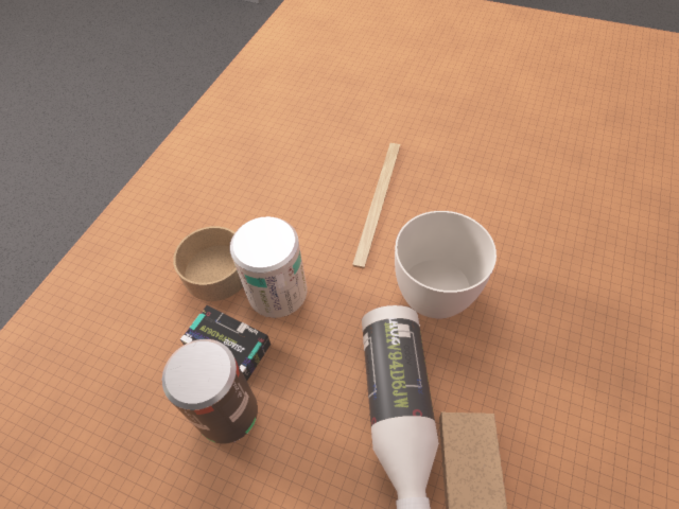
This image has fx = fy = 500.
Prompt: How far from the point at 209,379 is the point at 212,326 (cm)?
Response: 14cm.

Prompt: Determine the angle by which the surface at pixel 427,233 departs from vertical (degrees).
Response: 6°.

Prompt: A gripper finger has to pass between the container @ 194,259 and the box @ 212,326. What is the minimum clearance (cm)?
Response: 2cm.

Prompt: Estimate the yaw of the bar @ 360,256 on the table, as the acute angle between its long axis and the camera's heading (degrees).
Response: 19°.

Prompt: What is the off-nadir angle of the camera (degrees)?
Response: 35°.

